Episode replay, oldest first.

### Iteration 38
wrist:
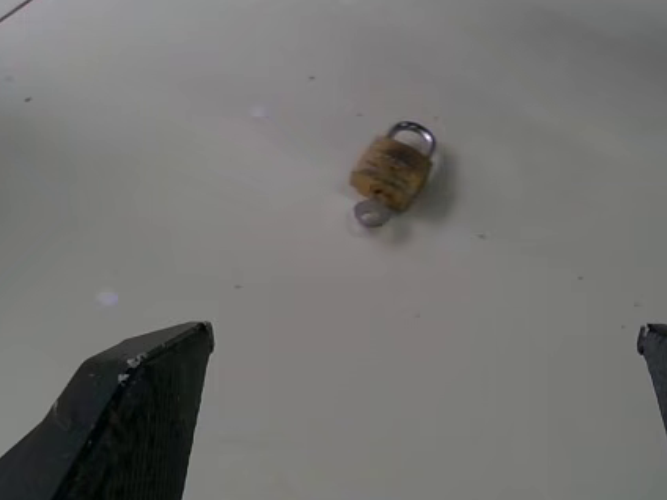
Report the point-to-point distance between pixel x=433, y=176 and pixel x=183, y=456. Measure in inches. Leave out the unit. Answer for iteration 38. 6.7
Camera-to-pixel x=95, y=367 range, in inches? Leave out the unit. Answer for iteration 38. 3.0

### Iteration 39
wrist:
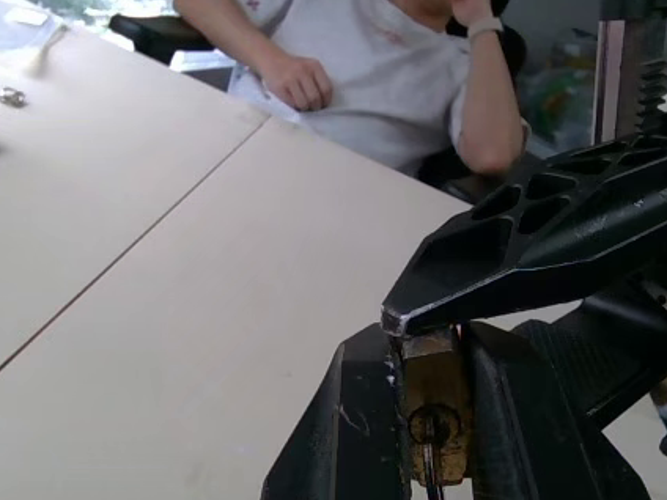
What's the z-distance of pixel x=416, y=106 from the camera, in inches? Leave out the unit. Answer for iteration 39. 40.5
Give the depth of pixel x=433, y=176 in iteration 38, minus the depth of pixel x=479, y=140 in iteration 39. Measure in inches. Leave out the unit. -29.3

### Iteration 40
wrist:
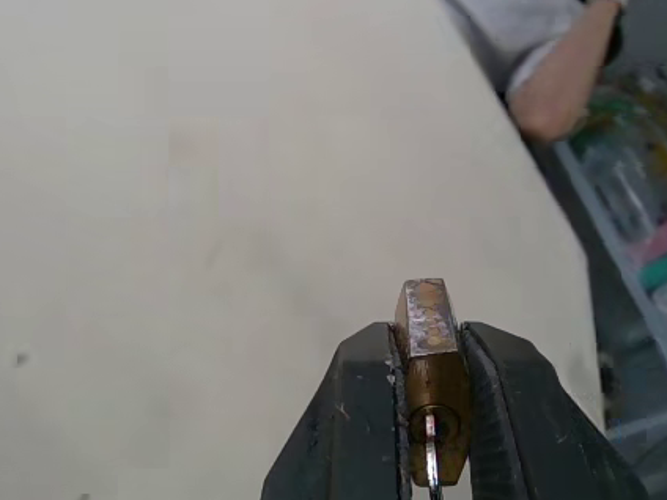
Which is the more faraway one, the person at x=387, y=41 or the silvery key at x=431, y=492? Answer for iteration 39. person
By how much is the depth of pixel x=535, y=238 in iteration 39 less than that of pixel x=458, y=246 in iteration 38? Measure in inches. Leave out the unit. 5.0
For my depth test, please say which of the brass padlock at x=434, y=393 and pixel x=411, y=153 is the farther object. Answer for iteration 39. pixel x=411, y=153
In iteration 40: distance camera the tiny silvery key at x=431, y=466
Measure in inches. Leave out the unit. 3.4
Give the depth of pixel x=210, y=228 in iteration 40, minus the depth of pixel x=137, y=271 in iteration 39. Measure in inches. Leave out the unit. -6.5
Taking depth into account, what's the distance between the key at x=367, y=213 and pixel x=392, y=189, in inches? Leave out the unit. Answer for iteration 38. 0.5
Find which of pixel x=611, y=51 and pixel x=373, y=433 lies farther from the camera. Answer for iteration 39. pixel x=611, y=51
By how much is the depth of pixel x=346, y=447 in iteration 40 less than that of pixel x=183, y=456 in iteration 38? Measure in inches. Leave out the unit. 0.8
